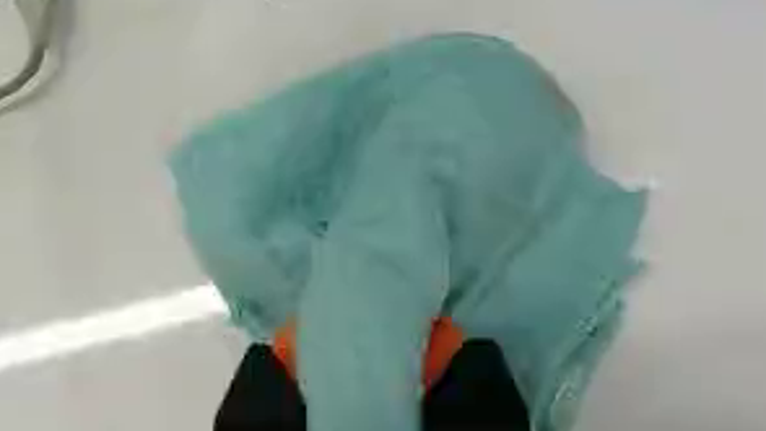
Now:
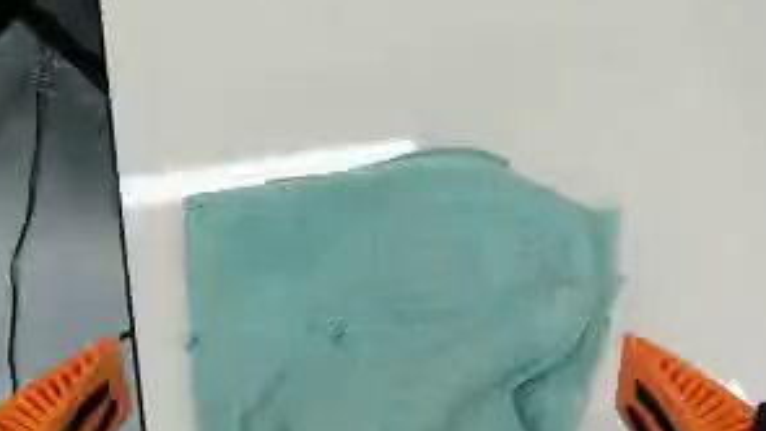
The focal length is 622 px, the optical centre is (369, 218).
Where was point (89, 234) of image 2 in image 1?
out of view
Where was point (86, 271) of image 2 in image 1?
out of view
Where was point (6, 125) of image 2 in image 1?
out of view
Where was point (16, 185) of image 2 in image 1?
out of view
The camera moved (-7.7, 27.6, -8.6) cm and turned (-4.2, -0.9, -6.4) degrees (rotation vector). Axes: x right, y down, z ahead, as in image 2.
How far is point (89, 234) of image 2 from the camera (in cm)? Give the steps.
Match in image 1: out of view, so can't triangulate
Estimated depth ≈ 107.9 cm
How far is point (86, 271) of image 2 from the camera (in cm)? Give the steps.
Match in image 1: out of view, so can't triangulate
Estimated depth ≈ 107.4 cm
